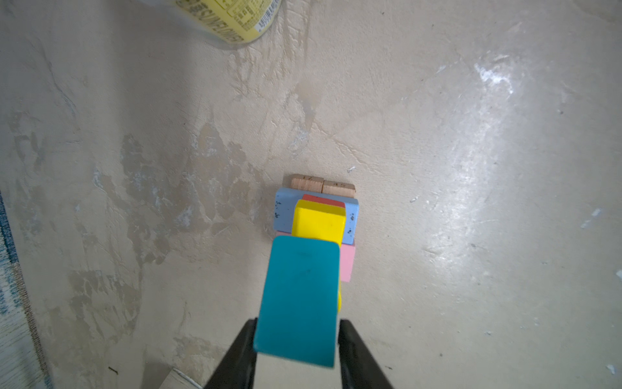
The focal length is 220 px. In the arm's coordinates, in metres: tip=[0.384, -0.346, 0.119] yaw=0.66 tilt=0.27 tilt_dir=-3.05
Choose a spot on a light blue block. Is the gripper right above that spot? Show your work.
Light blue block: at (282, 215)
Spot straight below the gripper: (297, 314)
Gap right in the picture ≈ -0.028 m
Gap up in the picture ≈ 0.008 m
Picture right, in the arm's axes = (cos(yaw), sin(yaw)) = (cos(0.66), sin(0.66)) = (0.790, 0.613)
Picture up, in the arm's axes = (-sin(yaw), cos(yaw)) = (-0.613, 0.790)
Move = gap right · picture right + gap up · picture up = -0.028 · (0.790, 0.613) + 0.008 · (-0.613, 0.790) = (-0.027, -0.011) m
Target = tip + move = (0.384, -0.346) + (-0.027, -0.011) = (0.357, -0.357) m
Distance to move = √((-0.027)² + (-0.011)²) = 0.029 m
Lined up (within 0.02 m)? 0.029 ≥ 0.02, so no
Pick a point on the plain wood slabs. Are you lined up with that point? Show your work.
Plain wood slabs: at (327, 185)
Spot straight below the gripper: (297, 314)
Gap right in the picture ≈ 0.003 m
Gap up in the picture ≈ 0.027 m
Picture right, in the arm's axes = (cos(yaw), sin(yaw)) = (cos(0.66), sin(0.66)) = (0.790, 0.613)
Picture up, in the arm's axes = (-sin(yaw), cos(yaw)) = (-0.613, 0.790)
Move = gap right · picture right + gap up · picture up = 0.003 · (0.790, 0.613) + 0.027 · (-0.613, 0.790) = (-0.014, 0.023) m
Target = tip + move = (0.384, -0.346) + (-0.014, 0.023) = (0.370, -0.323) m
Distance to move = √((-0.014)² + 0.023²) = 0.027 m
Lined up (within 0.02 m)? 0.027 ≥ 0.02, so no
